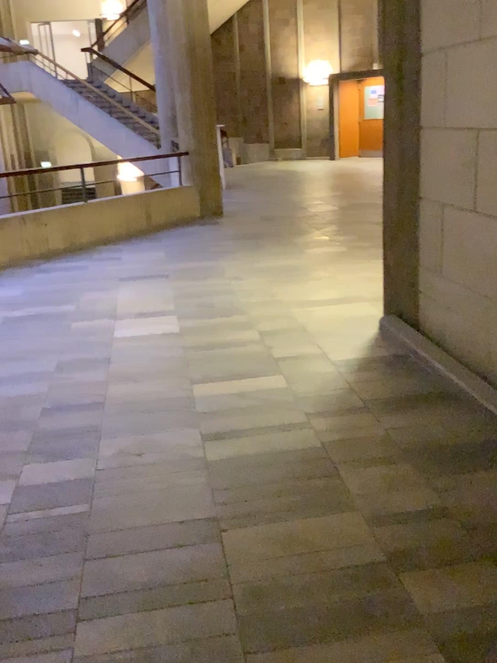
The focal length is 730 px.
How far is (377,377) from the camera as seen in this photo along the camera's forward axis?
3.77 m

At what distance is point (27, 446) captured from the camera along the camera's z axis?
325 cm

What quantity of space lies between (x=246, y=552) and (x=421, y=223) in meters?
2.62

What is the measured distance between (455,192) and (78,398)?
2.25 m

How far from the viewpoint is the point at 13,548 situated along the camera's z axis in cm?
246

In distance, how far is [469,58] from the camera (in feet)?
11.6

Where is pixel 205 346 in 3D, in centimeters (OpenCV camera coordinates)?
(-26, 9, 447)

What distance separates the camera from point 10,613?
214cm

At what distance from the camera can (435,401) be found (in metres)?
3.43

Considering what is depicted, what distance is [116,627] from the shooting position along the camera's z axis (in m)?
2.05

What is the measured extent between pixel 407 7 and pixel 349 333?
75.0 inches

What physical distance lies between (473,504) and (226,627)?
1.02m

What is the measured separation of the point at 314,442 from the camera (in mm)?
3115

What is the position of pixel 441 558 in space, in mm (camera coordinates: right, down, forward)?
(600, 706, 2249)

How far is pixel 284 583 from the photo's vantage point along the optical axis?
220 cm

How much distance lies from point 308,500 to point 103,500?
0.77m

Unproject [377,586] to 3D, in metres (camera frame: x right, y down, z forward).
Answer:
(0.38, 0.75, 2.15)

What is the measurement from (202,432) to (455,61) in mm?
2263
